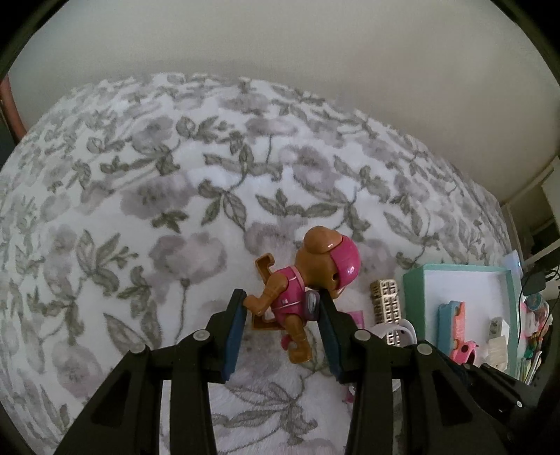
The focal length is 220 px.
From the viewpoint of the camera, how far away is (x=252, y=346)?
0.149 meters

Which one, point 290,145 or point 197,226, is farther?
point 290,145

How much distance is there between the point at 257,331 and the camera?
0.155 m

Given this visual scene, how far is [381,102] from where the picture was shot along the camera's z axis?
1.063 feet

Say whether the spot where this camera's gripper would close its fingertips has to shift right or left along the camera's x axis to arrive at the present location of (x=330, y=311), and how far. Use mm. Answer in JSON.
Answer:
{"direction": "right", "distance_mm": 26}

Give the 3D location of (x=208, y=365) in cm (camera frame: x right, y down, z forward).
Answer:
(-2.7, 4.8, 7.0)

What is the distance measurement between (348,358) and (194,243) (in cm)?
14.9

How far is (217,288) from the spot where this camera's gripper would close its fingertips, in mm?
58

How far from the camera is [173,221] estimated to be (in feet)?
0.584

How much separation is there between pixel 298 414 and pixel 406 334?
106 millimetres

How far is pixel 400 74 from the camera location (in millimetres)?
260

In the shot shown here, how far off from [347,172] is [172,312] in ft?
0.776

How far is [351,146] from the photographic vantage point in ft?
0.875

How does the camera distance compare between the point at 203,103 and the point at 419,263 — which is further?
the point at 203,103

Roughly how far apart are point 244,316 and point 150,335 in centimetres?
9.1

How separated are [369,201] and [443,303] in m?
0.154

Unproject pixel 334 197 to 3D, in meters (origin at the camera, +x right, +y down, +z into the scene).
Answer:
(0.058, -0.046, 0.220)

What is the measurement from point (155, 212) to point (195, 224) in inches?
1.70

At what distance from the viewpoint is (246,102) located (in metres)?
0.271

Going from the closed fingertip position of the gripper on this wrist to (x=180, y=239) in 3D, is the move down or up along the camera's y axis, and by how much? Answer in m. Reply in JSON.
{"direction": "up", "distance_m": 0.036}

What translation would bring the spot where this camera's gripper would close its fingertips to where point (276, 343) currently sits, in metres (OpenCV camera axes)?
(-0.002, 0.045, 0.023)

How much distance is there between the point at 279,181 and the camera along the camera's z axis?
0.707 feet

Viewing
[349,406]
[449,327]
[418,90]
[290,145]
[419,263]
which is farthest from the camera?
[418,90]

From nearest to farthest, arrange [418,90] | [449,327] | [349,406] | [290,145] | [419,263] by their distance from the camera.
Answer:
[349,406], [449,327], [419,263], [290,145], [418,90]

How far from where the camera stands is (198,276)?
0.164m

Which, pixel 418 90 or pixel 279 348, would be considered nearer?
pixel 279 348

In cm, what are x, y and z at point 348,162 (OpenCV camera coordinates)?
(8.7, -9.9, 25.0)
